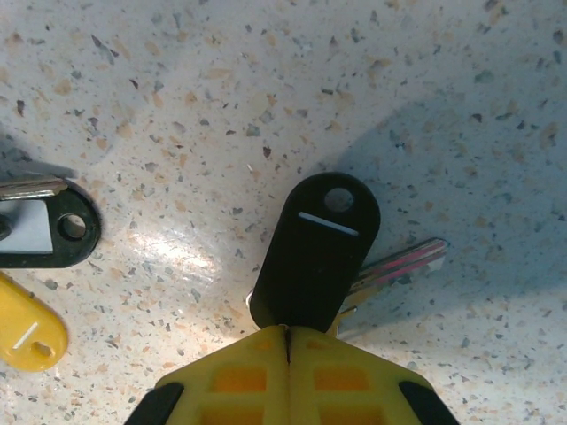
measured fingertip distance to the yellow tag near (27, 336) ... 0.078 m
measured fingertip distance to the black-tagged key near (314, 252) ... 0.028 m
